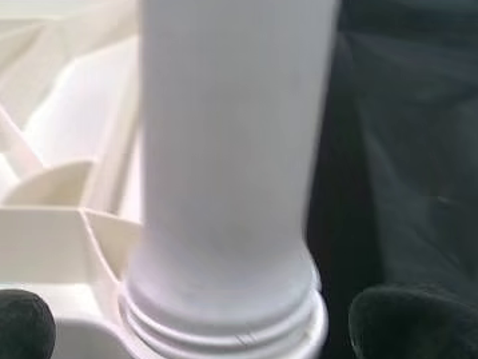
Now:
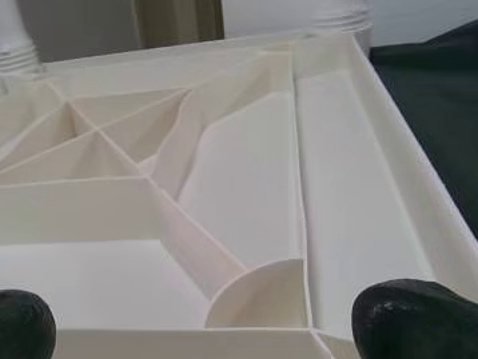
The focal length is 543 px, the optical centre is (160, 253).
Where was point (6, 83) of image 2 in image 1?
out of view
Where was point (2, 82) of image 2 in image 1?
out of view
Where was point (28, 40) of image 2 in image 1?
out of view
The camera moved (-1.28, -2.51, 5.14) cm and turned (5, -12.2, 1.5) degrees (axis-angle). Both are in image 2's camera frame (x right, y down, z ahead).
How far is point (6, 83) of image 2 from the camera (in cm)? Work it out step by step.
Match in image 1: out of view, so can't triangulate
Depth ≈ 47.5 cm
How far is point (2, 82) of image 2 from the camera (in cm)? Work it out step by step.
Match in image 1: out of view, so can't triangulate
Depth ≈ 47.3 cm
